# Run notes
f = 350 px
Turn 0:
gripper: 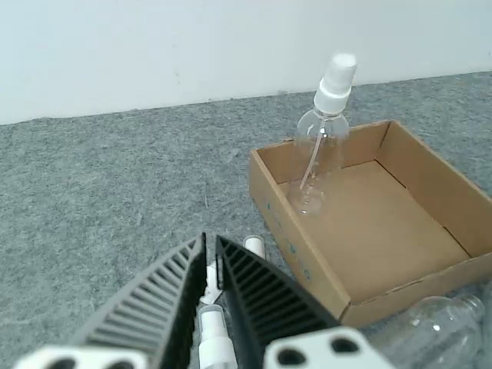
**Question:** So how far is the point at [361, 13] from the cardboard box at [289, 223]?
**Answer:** ~12.1 in

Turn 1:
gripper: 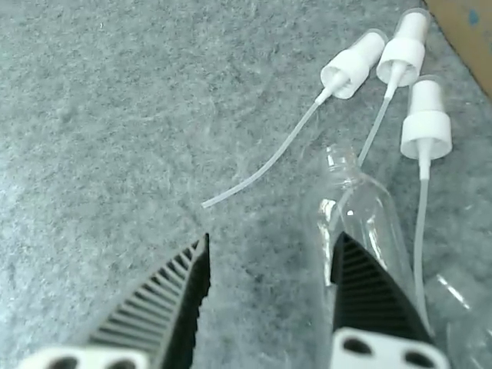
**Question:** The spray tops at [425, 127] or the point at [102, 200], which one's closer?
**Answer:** The spray tops at [425, 127]

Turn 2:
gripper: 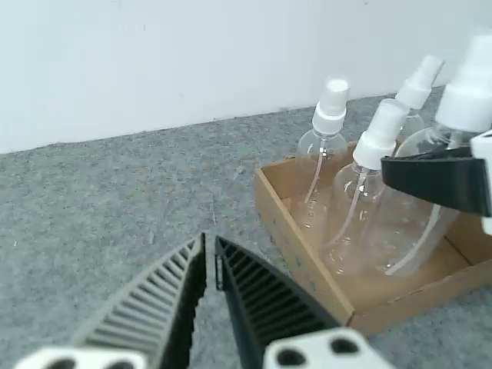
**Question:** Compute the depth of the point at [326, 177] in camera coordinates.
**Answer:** ~11.4 in

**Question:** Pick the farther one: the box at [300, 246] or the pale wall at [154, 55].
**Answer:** The pale wall

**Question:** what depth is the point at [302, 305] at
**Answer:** ~3.5 in

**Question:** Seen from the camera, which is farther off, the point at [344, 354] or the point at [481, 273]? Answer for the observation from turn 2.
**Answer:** The point at [481, 273]

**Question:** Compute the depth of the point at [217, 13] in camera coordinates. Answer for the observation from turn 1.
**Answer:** ~10.0 in

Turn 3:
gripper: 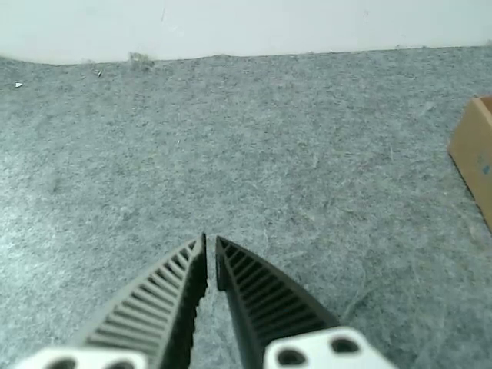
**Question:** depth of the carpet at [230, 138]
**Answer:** ~12.0 in

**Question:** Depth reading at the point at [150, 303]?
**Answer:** ~3.6 in

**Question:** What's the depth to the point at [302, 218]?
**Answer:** ~9.6 in

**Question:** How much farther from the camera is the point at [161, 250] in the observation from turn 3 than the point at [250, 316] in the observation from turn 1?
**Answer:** 2.6 in

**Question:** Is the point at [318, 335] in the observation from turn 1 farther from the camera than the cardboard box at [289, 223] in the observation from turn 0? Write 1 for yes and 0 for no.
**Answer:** 0

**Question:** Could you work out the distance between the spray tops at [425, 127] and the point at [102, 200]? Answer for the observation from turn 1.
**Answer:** ~7.2 in

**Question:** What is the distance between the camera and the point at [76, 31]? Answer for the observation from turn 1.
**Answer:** ~10.9 in

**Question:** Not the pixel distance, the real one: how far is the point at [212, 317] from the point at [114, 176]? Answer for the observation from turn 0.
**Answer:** ~7.0 in

